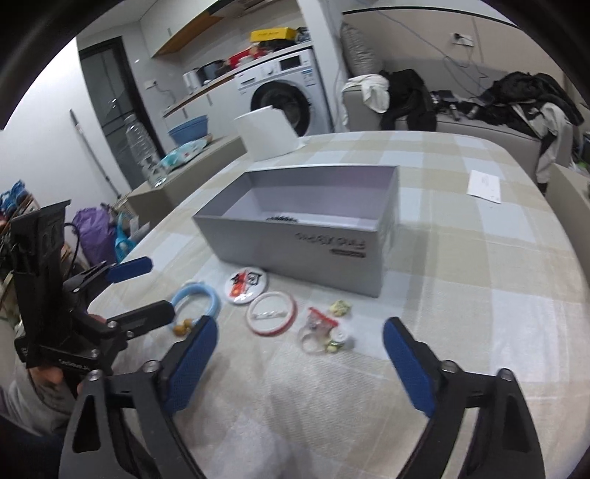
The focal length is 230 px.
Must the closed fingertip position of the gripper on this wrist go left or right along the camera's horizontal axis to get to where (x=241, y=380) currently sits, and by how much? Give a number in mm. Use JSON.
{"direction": "left", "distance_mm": 44}

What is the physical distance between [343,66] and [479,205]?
135.8 centimetres

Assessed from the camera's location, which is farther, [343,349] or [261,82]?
[261,82]

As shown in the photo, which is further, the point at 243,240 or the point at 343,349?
the point at 243,240

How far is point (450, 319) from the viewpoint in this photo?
0.133 m

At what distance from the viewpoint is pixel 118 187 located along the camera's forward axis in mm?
1116

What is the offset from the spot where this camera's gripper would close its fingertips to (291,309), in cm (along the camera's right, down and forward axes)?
(-0.9, 0.5, 4.5)

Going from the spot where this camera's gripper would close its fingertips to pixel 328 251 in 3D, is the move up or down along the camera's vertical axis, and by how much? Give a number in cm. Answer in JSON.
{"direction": "up", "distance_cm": 4.0}

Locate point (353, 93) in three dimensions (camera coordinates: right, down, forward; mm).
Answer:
(256, -801, 892)

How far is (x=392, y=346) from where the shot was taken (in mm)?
93

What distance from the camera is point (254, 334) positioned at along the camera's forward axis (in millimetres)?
169

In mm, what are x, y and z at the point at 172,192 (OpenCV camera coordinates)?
(-320, -156, 479)

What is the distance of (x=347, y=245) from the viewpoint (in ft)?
0.461

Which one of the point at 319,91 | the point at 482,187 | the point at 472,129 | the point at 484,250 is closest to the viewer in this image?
the point at 484,250

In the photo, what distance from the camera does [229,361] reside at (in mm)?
155

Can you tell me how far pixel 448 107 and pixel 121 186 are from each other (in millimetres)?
2025

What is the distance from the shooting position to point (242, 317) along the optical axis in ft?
0.605

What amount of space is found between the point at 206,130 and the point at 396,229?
81.5 centimetres

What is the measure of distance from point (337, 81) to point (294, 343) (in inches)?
56.39

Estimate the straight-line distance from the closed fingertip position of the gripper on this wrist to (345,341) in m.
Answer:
0.041

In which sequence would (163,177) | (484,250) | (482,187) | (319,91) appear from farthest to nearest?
(319,91)
(163,177)
(482,187)
(484,250)

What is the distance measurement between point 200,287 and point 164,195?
398 mm

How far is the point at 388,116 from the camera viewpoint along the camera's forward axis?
90.1cm

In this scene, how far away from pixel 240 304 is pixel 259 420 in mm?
105

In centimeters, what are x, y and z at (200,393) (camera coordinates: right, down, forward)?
(-7.7, 10.4, 13.8)

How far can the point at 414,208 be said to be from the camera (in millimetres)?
231

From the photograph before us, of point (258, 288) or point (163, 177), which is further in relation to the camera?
point (163, 177)
